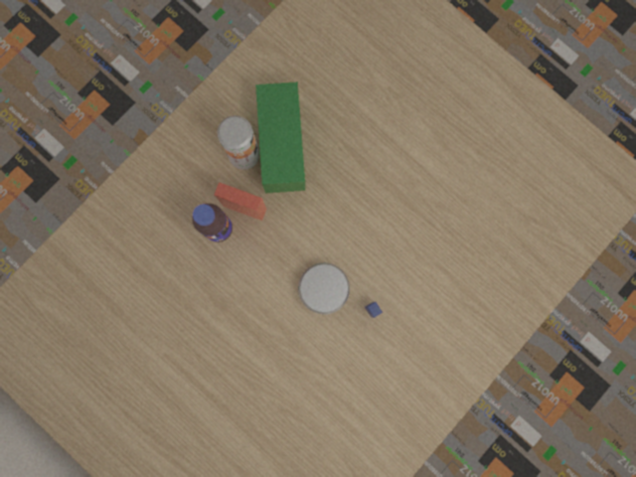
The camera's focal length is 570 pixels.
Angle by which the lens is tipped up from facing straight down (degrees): 7
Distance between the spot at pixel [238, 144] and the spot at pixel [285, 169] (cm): 10
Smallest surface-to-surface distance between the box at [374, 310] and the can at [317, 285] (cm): 3
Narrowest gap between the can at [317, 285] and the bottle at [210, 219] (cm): 14
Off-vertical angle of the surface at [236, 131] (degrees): 90
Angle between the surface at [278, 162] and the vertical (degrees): 90
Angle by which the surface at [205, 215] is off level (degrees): 0
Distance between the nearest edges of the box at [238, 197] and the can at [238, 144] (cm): 5
